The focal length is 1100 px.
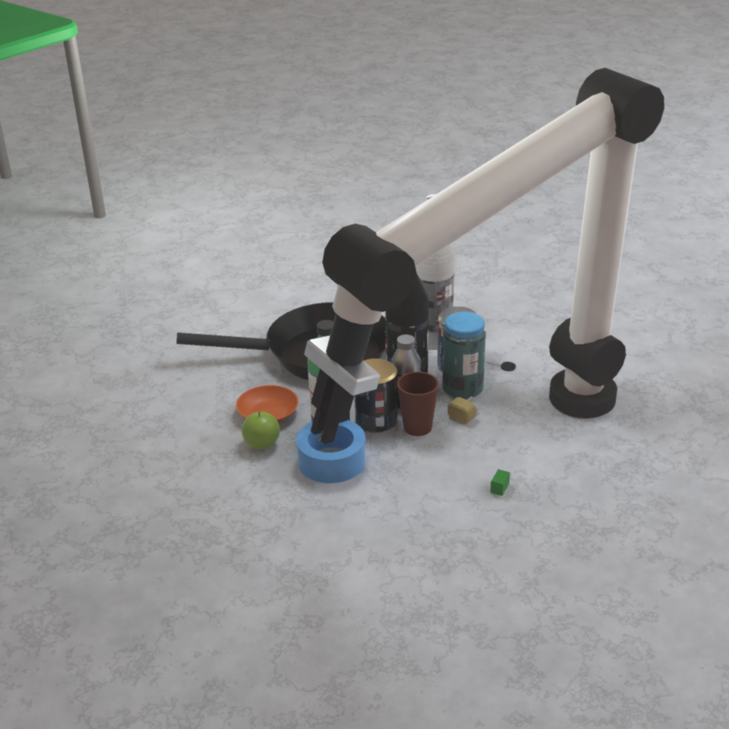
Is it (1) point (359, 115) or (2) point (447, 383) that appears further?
(1) point (359, 115)

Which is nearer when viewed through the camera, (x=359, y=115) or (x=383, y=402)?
(x=383, y=402)

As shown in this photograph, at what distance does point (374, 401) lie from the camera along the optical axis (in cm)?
184.6

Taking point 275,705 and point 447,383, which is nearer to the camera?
point 275,705

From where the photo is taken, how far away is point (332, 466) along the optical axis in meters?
1.76

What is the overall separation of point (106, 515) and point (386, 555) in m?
0.45

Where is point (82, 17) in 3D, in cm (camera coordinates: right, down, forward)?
(-103.5, -127.3, 402.6)

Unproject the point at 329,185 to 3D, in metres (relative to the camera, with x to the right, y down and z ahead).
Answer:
(-0.088, -0.448, 2.744)

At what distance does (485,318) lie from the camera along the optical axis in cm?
219.5

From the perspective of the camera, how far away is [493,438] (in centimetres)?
186.7

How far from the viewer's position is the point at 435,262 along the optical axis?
199.9 centimetres

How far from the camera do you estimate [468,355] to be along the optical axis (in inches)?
75.06

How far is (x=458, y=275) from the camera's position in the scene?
234.5 cm

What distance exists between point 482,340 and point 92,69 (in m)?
2.16

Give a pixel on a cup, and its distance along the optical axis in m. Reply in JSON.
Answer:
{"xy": [418, 402], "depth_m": 1.827}

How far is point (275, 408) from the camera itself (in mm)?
1948

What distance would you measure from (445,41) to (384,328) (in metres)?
1.89

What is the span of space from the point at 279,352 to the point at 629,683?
940 millimetres
